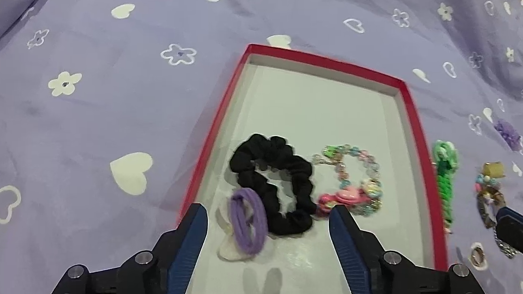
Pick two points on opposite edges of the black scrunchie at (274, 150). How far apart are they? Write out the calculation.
True size ≈ 8.9 cm
Edge pixels: (250, 136), (309, 228)
Size in pixels = √((309 - 250)² + (228 - 136)²) = 109 px
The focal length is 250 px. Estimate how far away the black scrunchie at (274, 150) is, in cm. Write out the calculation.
Depth = focal length · true size / size in pixels = 250 · 8.9 / 109 = 20.4 cm
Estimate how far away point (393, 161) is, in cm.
24.0
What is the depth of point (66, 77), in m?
0.207
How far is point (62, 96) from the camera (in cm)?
19.4
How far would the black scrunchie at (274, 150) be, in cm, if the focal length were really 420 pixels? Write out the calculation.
Depth = focal length · true size / size in pixels = 420 · 8.9 / 109 = 34.3 cm
